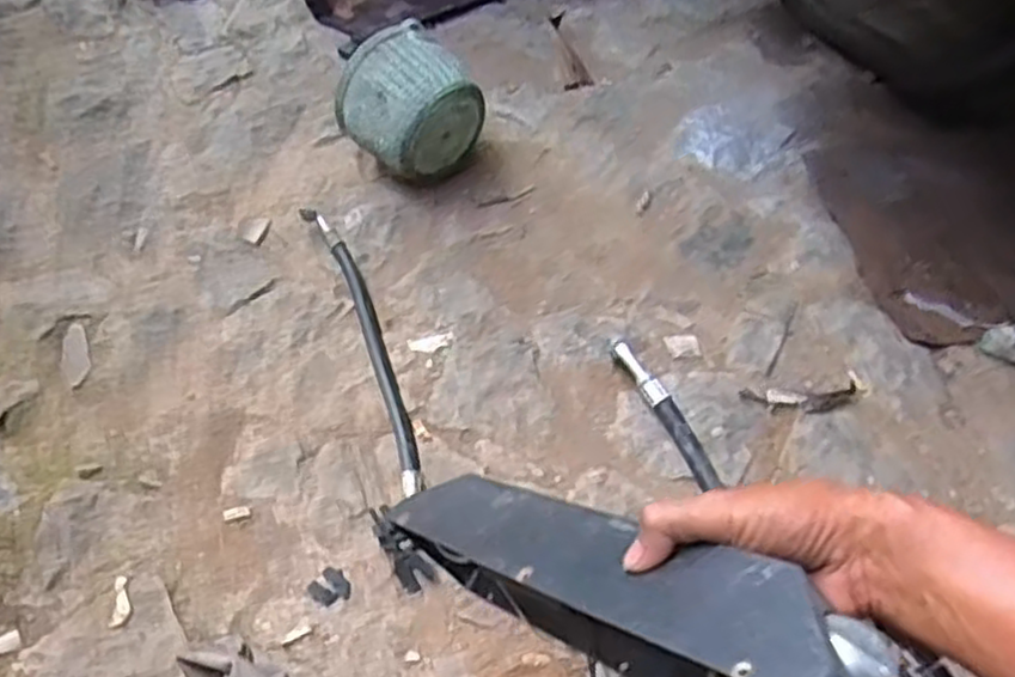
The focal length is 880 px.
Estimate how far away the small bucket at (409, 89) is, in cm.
120.7
